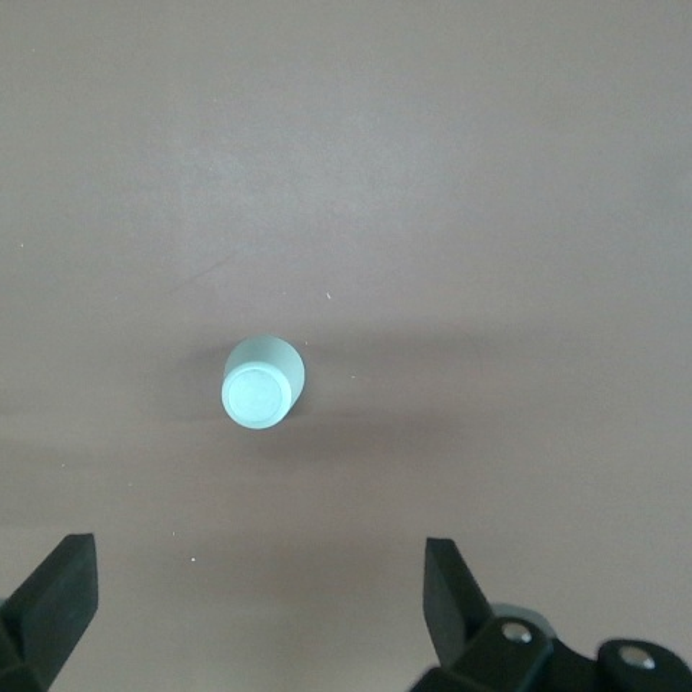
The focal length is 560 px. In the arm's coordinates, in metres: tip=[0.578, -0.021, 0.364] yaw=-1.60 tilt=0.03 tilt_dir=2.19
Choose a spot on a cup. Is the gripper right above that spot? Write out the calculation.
Cup: pixel (263, 384)
Where the gripper would land: (297, 363)
Offset right in the image ~ -0.027 m
Offset up in the image ~ -0.006 m
Image right, in the arm's axes = (cos(yaw), sin(yaw)) = (cos(-1.60), sin(-1.60)) = (-0.029, -1.000)
Image up, in the arm's axes = (-sin(yaw), cos(yaw)) = (1.000, -0.029)
Move = offset right * image right + offset up * image up = -0.027 * (-0.029, -1.000) + (-0.006) * (1.000, -0.029) = (-0.005, 0.027) m
Goal = tip + move = (0.578, -0.021) + (-0.005, 0.027) = (0.573, 0.006) m
Length of the move = sqrt((-0.005)**2 + 0.027**2) = 0.027 m
Lined up (within 0.02 m)? 0.027 >= 0.02, so no
